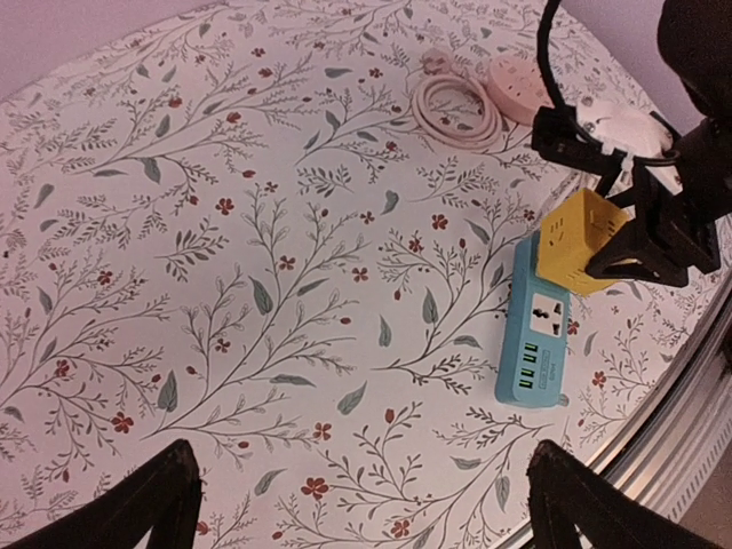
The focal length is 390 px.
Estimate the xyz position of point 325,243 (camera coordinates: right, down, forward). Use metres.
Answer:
(-0.032, -0.022, 0.336)

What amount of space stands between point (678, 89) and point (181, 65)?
0.817 m

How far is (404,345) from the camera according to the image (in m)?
0.316

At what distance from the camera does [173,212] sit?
324 mm

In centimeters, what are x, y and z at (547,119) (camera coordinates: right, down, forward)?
(10.8, -8.7, 19.9)

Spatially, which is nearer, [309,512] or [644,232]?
[644,232]

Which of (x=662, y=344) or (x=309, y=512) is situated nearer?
(x=309, y=512)

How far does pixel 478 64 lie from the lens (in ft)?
1.487

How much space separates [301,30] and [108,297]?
0.383 m

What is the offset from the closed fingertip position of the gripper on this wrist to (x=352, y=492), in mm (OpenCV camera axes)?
(-8, 121, 177)

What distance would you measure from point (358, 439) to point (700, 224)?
28.6 cm

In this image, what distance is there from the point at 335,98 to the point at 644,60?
62.8 cm

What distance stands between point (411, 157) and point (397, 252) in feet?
0.350

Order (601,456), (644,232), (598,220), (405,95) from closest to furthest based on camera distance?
(644,232) < (598,220) < (601,456) < (405,95)

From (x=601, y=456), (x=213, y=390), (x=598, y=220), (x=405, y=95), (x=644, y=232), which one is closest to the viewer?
(x=644, y=232)

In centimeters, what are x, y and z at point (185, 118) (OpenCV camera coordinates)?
(-18.5, -15.7, 35.9)

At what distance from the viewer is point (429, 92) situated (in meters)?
0.410

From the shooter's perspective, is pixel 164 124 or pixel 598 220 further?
pixel 164 124

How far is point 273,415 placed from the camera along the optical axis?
28.2 centimetres

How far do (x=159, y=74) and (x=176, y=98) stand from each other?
0.054 metres

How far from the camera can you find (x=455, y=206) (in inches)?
14.53

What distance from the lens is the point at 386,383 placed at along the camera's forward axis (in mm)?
303

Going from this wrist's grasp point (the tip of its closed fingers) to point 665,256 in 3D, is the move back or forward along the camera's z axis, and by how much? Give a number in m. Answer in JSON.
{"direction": "forward", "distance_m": 0.095}

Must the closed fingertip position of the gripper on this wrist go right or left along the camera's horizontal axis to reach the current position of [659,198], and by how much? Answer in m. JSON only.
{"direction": "right", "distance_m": 0.176}

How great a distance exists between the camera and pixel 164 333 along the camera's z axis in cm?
28.8

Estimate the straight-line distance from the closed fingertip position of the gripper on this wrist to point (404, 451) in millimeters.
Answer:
217

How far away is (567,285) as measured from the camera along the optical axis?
0.292m
